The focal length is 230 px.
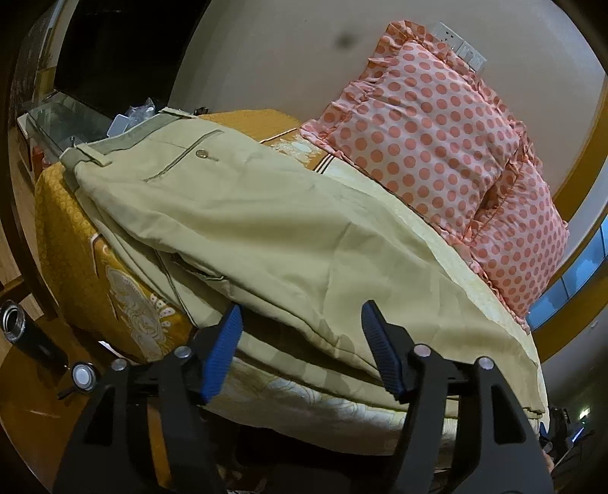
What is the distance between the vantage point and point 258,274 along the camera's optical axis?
129mm

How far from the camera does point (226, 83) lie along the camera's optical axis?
1.895 ft

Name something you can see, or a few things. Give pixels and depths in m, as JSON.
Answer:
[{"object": "soft tan cotton pants", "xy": [266, 228], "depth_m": 0.164}, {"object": "pink dotted frilly pillows", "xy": [437, 125], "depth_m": 0.421}]

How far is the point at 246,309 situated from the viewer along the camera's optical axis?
131 millimetres

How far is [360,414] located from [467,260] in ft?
1.711

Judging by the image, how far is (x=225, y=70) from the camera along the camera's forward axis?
0.550 metres

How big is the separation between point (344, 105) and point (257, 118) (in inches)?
8.61

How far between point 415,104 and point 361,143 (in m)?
0.168

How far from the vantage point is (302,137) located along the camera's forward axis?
46.8 cm

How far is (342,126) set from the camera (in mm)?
479

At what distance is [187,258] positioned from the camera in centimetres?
11.3

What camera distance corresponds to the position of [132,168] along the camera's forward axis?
0.141 meters

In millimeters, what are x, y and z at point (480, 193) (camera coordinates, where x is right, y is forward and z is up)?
(467, 471, 148)

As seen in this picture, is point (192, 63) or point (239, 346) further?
point (192, 63)

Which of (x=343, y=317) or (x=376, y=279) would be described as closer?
(x=343, y=317)

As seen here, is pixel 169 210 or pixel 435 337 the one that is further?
pixel 435 337

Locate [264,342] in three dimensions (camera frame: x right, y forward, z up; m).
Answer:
(-0.022, 0.126, -0.053)

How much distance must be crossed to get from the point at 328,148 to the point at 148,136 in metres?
0.387
